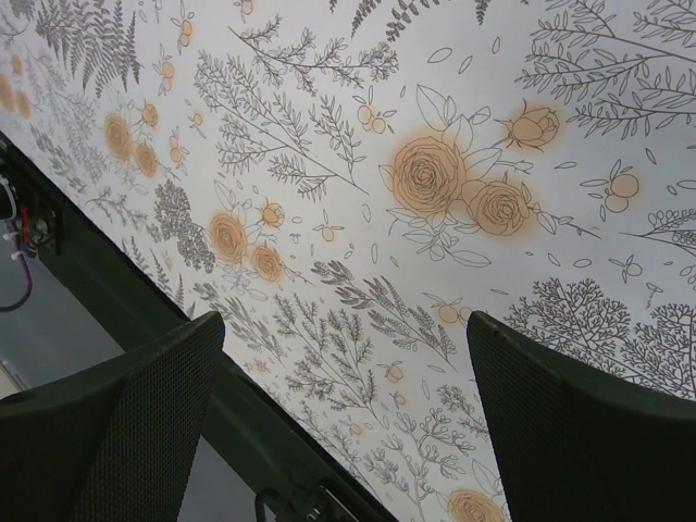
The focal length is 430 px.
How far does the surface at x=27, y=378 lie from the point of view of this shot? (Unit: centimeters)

77.8

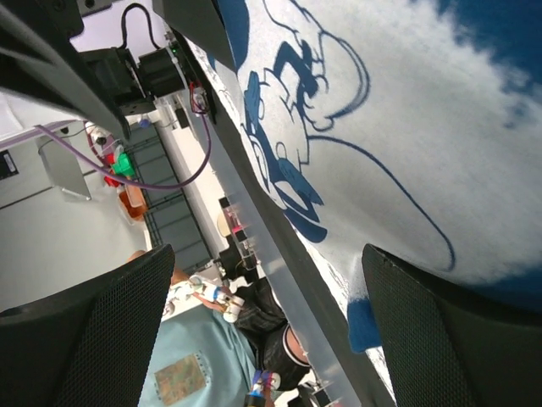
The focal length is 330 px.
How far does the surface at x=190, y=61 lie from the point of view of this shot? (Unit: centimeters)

44.5

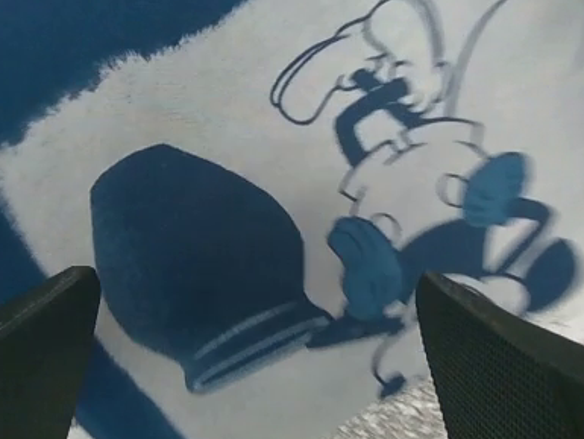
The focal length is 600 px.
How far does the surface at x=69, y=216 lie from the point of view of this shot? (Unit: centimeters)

17.4

